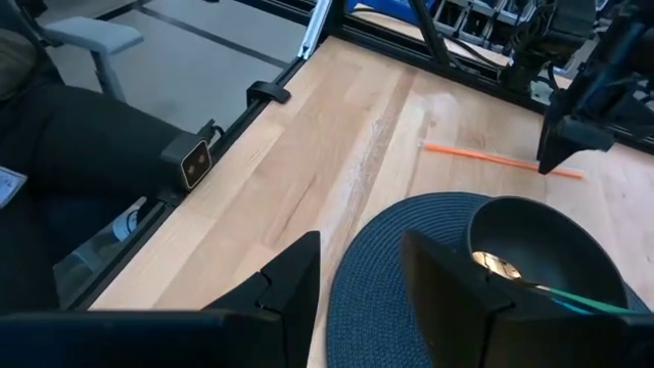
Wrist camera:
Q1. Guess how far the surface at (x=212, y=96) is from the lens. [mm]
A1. 1701

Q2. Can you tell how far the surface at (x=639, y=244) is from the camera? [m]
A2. 0.439

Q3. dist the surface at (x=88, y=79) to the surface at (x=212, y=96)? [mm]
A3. 585

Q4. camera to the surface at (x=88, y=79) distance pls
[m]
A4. 1.601

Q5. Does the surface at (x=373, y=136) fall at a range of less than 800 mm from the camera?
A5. yep

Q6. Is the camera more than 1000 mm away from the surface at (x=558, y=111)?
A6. nope

